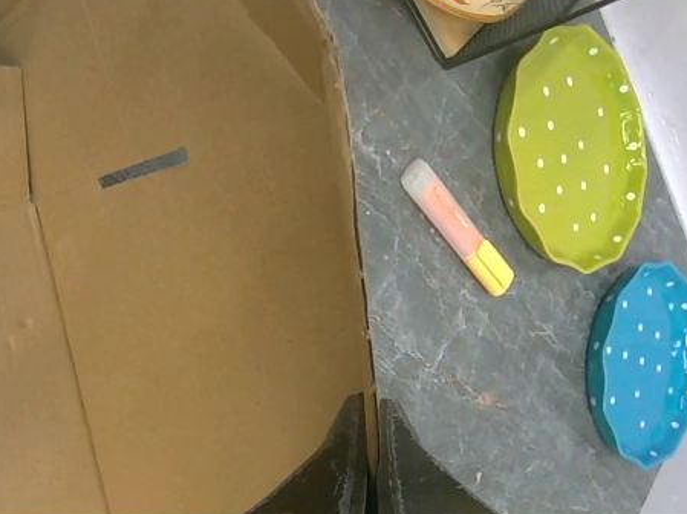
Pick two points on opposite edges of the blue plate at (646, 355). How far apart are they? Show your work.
True size ≈ 19.1 cm
Edge pixels: (644, 265), (644, 467)
Size in the image = 467 - 265 = 202 px
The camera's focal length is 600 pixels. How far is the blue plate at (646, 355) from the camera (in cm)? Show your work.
Depth = focal length × true size / size in the image = 600 × 19.1 / 202 = 56.7 cm
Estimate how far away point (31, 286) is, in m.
0.26
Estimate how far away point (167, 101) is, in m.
0.18
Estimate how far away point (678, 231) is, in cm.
63.6
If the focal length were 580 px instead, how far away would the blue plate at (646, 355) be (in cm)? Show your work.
Depth = focal length × true size / size in the image = 580 × 19.1 / 202 = 54.8 cm
